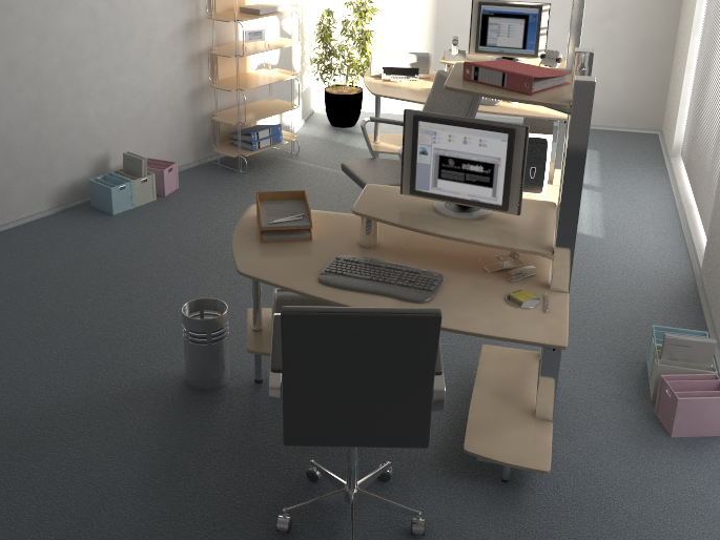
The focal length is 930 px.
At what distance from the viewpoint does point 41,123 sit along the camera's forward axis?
5.83 m

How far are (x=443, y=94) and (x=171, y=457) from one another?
2714 mm

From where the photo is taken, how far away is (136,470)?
148 inches

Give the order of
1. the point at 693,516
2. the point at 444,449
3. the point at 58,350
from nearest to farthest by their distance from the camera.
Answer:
the point at 693,516, the point at 444,449, the point at 58,350

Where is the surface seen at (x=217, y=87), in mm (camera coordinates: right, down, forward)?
(-1036, -1321, 6650)

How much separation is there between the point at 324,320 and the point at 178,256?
2903 millimetres

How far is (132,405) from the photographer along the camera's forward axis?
4159 millimetres

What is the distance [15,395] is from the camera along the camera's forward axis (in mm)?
4191

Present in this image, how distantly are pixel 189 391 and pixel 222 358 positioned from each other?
21cm

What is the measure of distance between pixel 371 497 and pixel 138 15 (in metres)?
4.01

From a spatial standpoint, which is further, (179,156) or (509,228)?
(179,156)

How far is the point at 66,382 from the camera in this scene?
14.1 feet

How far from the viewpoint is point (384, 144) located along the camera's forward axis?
6660 mm

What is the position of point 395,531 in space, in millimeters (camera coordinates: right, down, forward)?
(128, 959, 3504)

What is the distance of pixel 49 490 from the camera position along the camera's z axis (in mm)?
3625

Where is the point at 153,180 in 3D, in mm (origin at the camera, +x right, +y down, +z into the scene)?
(-1410, -614, 6284)

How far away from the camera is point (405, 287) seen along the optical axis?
363 cm

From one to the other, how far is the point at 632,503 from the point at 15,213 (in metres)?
4.13

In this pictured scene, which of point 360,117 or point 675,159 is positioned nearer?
point 675,159

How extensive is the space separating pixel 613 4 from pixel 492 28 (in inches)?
71.8

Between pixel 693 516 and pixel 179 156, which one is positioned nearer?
pixel 693 516

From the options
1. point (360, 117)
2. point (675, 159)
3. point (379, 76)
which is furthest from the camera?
point (360, 117)

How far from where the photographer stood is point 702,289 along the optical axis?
5.29 m
